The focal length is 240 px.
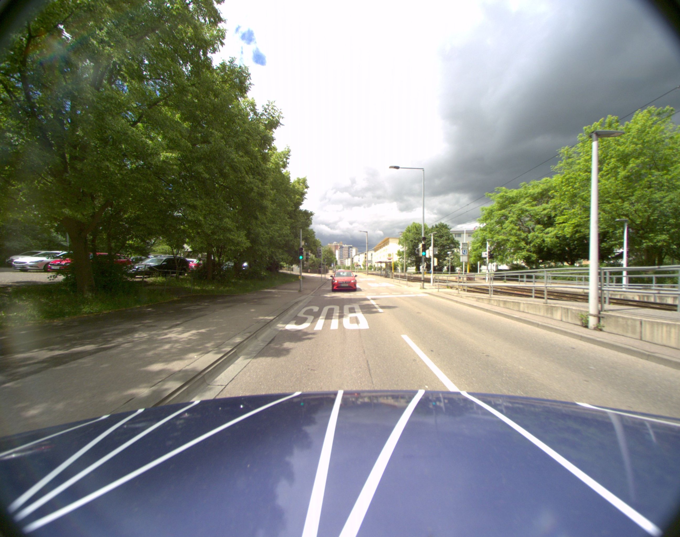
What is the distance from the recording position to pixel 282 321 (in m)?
7.53

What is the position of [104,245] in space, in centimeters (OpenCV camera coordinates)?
(-1077, -116, 1084)

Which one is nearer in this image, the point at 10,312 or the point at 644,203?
the point at 10,312

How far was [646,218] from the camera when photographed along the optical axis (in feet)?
45.9

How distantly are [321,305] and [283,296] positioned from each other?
383 centimetres

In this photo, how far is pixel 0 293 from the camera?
7.76m

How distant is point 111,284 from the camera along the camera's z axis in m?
10.2

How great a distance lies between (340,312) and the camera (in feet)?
29.2

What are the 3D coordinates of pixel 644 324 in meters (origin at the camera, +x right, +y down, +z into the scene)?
(6.02, 1.06, 4.74)

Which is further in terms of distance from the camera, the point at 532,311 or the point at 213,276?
the point at 213,276

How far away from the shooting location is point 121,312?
8.05 metres

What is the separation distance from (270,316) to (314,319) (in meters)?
1.46

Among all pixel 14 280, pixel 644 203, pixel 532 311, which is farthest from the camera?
pixel 644 203

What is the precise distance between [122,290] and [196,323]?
604 cm

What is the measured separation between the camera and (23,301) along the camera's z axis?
24.7 feet

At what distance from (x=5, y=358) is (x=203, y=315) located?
3.90 metres

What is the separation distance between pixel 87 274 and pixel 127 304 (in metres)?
1.68

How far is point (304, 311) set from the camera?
32.0 ft

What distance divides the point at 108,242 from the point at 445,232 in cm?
5280

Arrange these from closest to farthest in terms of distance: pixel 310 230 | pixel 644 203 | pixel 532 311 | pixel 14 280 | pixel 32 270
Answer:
1. pixel 532 311
2. pixel 14 280
3. pixel 644 203
4. pixel 32 270
5. pixel 310 230

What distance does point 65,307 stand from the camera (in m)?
7.70

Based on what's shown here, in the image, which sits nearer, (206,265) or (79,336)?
(79,336)

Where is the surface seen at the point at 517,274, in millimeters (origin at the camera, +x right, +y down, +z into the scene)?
(18726, 392, 25400)
